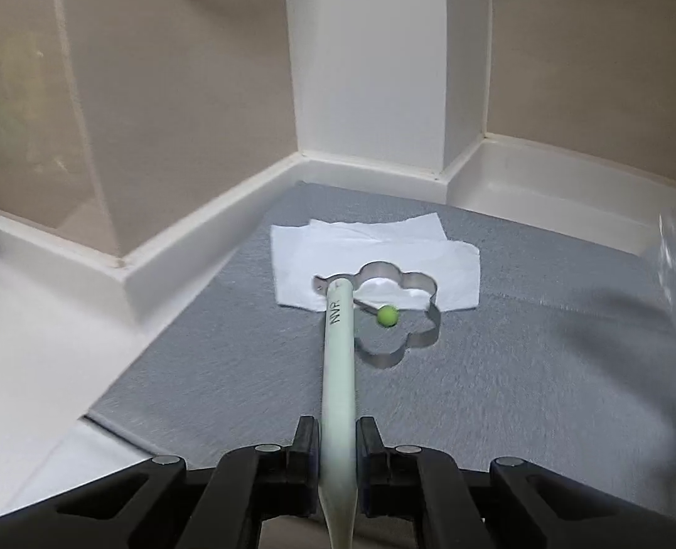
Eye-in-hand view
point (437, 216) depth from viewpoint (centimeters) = 38.6
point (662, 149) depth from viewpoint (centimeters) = 38.9
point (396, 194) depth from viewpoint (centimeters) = 41.4
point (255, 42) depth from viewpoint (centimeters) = 35.4
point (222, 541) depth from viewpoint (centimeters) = 6.1
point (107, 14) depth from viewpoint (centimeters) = 23.1
